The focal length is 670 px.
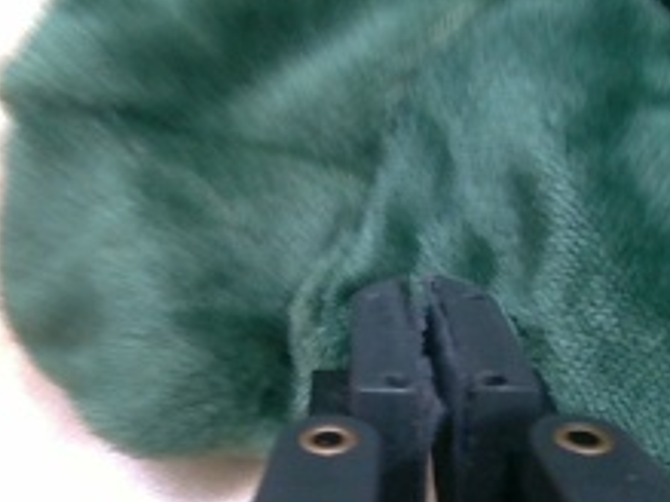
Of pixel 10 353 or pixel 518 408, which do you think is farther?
pixel 10 353

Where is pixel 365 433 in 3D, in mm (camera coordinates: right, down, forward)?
(3, 19, 69)

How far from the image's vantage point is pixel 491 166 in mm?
103

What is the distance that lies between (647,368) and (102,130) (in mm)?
86

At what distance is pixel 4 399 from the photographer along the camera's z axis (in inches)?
5.42

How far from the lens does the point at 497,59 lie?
0.11m

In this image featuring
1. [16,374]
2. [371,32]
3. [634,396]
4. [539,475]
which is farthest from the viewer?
[16,374]

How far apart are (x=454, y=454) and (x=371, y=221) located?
40mm

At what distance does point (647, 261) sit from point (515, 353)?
27 mm

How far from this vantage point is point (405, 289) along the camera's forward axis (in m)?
0.10

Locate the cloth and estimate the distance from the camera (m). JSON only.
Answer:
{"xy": [497, 191], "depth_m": 0.101}

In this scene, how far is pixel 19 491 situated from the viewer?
129 mm

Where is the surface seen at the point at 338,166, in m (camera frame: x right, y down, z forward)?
(0.001, -0.013, 0.107)

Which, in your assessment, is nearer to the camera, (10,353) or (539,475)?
(539,475)

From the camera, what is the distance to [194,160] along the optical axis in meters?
0.10

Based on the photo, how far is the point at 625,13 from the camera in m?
0.11

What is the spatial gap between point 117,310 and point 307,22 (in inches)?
2.12

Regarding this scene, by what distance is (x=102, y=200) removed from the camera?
0.311 ft
